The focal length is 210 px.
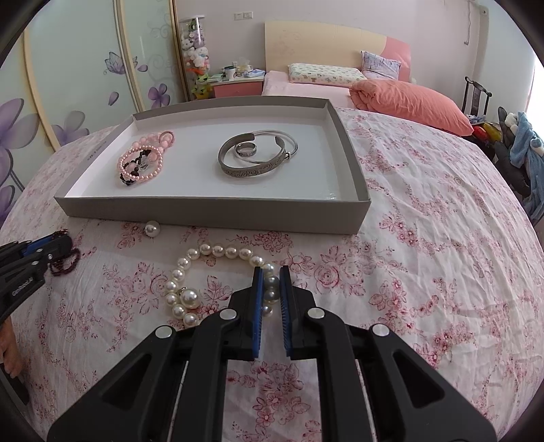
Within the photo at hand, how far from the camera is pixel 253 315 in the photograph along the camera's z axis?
0.079 metres

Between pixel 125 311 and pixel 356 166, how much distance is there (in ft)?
0.659

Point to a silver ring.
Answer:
(246,153)

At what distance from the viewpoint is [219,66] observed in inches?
63.95

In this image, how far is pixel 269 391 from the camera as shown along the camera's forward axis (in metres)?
0.084

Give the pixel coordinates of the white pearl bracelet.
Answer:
(204, 272)

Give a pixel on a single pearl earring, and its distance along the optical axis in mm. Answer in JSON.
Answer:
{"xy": [152, 228], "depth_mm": 145}

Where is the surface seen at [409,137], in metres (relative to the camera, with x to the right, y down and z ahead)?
(0.214, -0.130, 0.255)

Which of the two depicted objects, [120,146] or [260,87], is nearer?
[120,146]

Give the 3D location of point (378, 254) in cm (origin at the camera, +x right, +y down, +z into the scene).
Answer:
(7.6, 2.4, 13.5)

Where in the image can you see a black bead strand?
[141, 163]

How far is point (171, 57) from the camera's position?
4.505 ft

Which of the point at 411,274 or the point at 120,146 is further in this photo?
the point at 120,146

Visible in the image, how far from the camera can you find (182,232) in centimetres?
15.2

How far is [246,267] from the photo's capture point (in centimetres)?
13.4

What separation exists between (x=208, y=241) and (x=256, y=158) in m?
0.104

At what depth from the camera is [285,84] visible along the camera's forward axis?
1336mm

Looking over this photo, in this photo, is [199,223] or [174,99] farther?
[174,99]

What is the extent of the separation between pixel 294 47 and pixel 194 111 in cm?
186.2

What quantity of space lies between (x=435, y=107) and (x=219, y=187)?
1195mm

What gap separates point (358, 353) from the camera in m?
0.063
